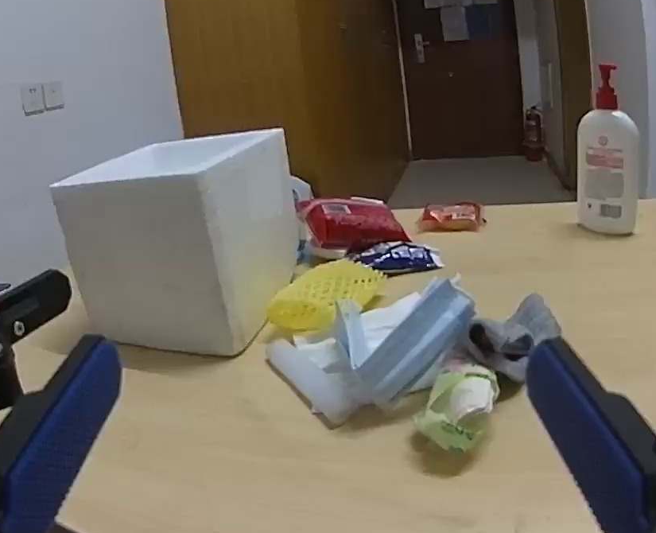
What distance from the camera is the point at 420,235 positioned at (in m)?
0.611

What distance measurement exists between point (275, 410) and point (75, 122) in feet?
4.717

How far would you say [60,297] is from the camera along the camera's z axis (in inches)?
7.23

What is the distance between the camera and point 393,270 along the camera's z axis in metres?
0.514

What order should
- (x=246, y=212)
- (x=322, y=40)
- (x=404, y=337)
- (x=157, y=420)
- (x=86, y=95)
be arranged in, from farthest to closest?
(x=322, y=40) > (x=86, y=95) > (x=246, y=212) > (x=157, y=420) > (x=404, y=337)

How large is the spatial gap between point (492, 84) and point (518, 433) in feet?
13.559

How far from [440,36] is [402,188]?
1.478 metres

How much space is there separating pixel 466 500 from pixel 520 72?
420.8 cm

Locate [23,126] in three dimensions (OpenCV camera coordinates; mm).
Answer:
(-903, -383, 1192)

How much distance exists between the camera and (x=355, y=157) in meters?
2.464

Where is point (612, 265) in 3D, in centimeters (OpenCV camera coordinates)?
(29.7, 0.8, 45.0)

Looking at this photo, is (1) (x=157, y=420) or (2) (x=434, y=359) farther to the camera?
(1) (x=157, y=420)

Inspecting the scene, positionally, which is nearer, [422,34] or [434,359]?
[434,359]

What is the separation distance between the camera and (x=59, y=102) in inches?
52.01

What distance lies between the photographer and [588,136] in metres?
0.495

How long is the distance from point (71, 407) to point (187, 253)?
0.292 m

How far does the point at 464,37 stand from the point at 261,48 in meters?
2.676

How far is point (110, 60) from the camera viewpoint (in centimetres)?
152.5

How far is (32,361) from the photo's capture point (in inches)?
16.46

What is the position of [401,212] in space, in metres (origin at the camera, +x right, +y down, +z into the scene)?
(0.107, -0.076, 0.696)

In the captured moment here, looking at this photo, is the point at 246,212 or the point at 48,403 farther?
the point at 246,212

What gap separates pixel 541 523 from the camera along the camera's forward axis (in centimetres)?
21.2

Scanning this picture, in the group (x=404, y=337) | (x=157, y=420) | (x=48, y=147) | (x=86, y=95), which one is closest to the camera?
(x=404, y=337)
